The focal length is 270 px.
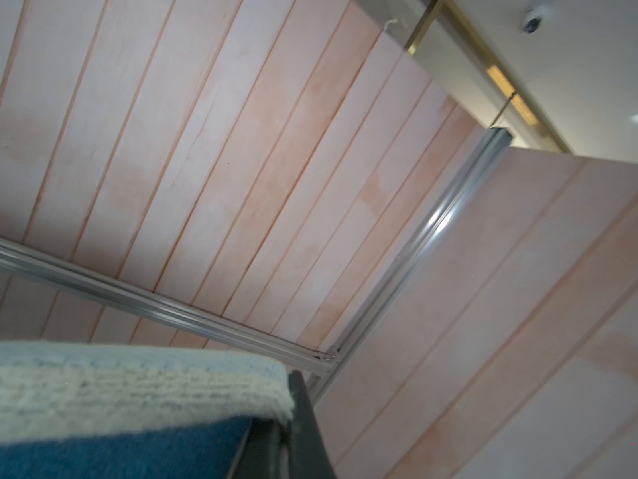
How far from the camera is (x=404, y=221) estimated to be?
585 mm

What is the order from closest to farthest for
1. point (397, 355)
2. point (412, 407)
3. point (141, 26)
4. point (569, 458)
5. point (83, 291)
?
1. point (141, 26)
2. point (569, 458)
3. point (83, 291)
4. point (412, 407)
5. point (397, 355)

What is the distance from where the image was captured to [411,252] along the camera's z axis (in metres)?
0.590

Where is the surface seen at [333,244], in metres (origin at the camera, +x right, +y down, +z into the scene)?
(0.024, 0.010, 0.556)

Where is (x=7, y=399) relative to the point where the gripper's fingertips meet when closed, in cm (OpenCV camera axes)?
(-4.9, -1.8, -4.7)

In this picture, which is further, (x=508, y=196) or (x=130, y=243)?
(x=508, y=196)

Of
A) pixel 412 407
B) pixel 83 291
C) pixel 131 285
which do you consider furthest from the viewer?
pixel 412 407

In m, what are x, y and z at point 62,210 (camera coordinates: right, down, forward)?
(-0.407, -0.043, 0.374)

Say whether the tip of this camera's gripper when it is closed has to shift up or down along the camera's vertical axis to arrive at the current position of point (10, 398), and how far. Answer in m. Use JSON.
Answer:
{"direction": "up", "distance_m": 0.018}

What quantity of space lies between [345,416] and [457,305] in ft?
1.043

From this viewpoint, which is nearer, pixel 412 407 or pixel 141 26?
pixel 141 26

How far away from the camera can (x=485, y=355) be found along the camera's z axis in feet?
1.496

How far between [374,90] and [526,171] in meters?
0.293

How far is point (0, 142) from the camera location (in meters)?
0.318

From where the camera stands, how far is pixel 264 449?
2.46 inches

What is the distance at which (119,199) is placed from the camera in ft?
1.307

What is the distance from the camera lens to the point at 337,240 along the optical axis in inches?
21.87

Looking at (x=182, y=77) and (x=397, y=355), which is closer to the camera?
(x=182, y=77)

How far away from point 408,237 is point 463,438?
1.074 ft

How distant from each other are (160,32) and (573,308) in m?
0.665

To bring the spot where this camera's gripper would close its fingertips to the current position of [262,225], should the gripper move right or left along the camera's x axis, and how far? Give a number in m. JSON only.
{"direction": "left", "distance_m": 0.095}

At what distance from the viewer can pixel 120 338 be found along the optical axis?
0.479m

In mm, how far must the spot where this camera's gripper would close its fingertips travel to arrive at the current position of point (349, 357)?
581

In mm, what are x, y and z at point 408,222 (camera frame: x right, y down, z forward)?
(180, -35, 587)

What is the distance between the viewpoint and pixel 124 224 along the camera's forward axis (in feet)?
1.356

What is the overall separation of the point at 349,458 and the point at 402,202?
48.6 cm

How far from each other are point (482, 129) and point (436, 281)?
28.6 centimetres
